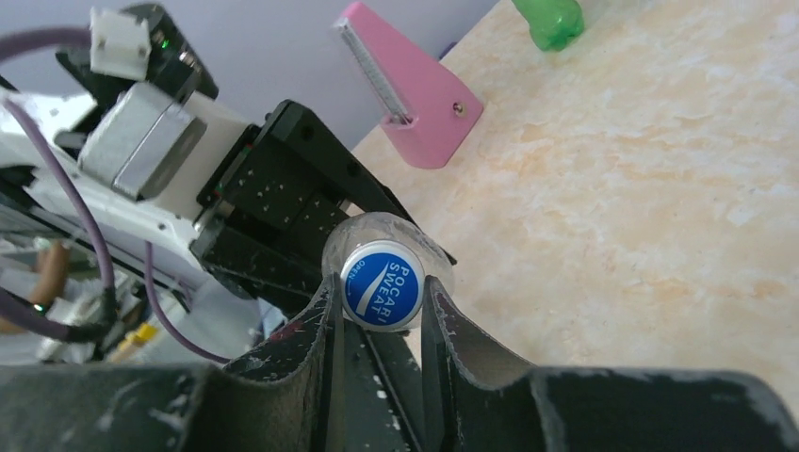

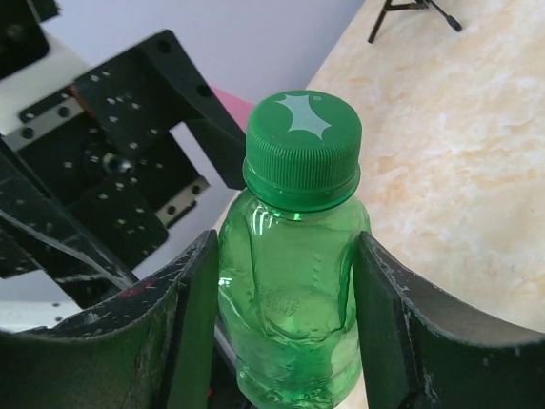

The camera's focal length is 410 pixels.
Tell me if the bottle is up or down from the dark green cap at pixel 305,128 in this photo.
down
